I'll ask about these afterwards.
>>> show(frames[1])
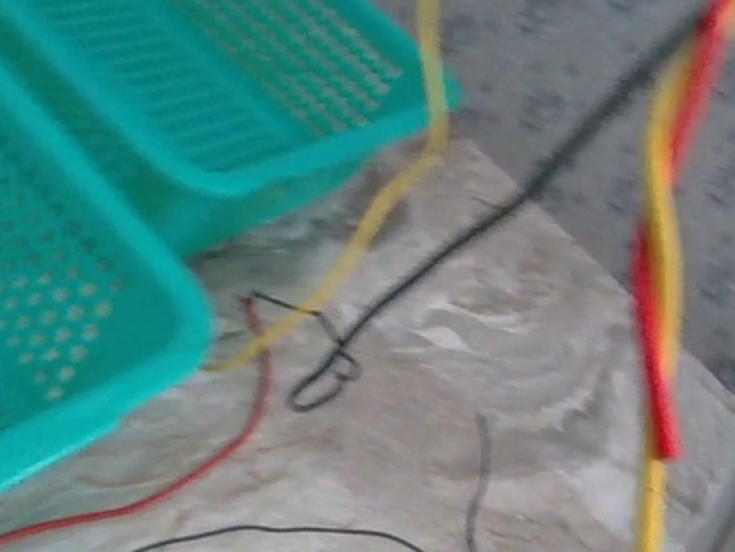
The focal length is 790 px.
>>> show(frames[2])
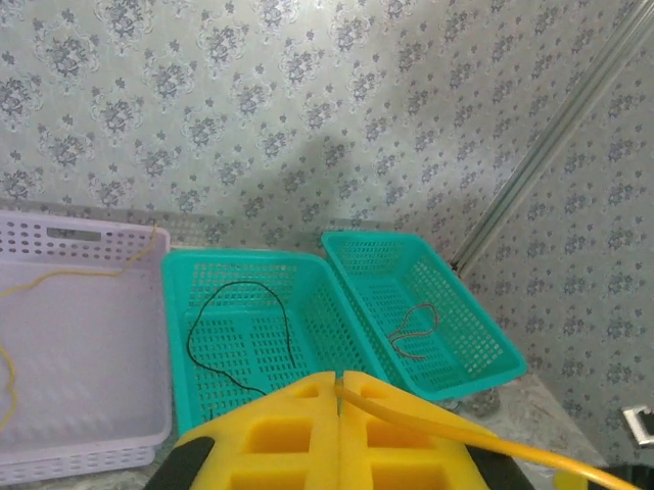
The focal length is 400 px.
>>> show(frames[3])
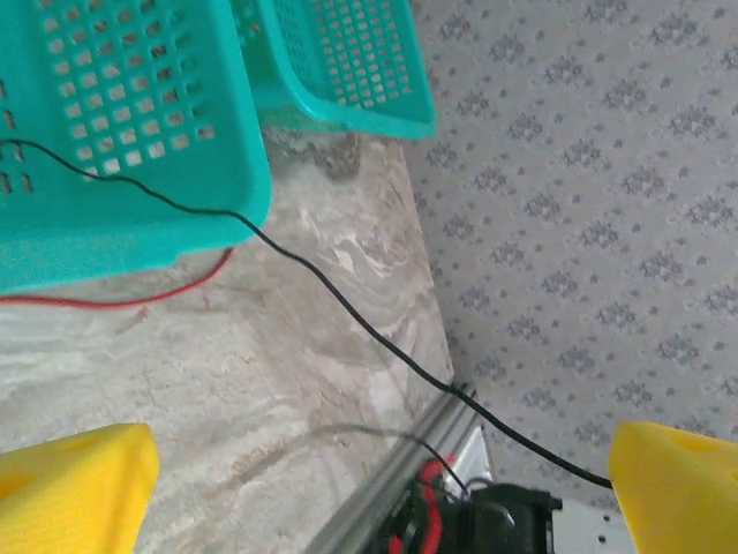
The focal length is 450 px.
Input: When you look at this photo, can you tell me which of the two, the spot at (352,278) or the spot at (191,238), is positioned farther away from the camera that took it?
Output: the spot at (352,278)
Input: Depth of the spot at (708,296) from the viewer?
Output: around 58.3cm
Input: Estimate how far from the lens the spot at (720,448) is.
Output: around 7.6cm
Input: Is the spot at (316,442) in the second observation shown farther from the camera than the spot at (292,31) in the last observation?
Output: no
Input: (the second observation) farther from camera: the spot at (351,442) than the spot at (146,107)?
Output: no
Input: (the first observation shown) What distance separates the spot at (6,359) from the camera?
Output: around 34.4cm
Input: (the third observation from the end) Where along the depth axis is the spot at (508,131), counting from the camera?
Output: around 78.7cm
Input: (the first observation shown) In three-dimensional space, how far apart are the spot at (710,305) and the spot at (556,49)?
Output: around 27.0cm
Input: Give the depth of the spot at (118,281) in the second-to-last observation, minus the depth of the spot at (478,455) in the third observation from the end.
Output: 14.8cm
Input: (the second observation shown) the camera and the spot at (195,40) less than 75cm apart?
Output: yes
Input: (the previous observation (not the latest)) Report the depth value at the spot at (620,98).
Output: around 77.6cm
